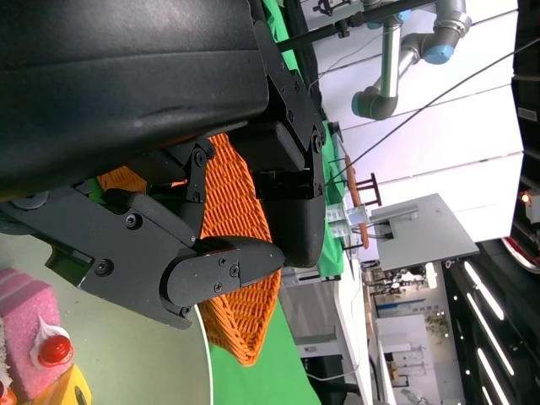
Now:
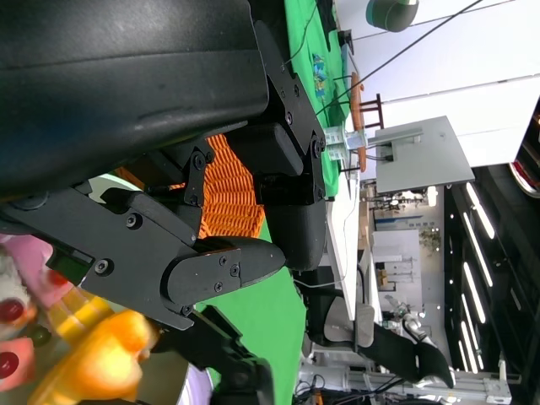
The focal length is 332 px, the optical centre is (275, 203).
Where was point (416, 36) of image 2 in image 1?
[398, 123]
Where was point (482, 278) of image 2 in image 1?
[500, 365]
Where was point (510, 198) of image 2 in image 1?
[511, 275]
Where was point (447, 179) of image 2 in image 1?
[449, 253]
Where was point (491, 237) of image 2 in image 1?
[501, 318]
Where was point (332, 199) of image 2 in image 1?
[338, 278]
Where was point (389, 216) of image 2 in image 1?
[390, 301]
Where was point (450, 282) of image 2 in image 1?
[467, 372]
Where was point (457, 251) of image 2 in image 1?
[468, 336]
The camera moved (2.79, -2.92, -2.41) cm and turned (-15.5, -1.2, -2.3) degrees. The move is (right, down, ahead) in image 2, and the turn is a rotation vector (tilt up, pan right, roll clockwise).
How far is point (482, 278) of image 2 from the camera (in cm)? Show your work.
Same point in image 1: (500, 365)
Lens distortion: small
Without the rotation = (500, 365) rotated by (15.5, 1.2, 2.3) degrees = (485, 274)
Shift in y = 274 - 278 = -4 px, too small to triangulate
Depth ≈ 481.8 cm
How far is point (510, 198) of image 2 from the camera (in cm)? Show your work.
Same point in image 1: (511, 275)
Lens distortion: small
Without the rotation = (511, 275) rotated by (15.5, 1.2, 2.3) degrees = (514, 194)
Shift in x = 514 - 510 = 4 px, too small to triangulate
Depth ≈ 414.0 cm
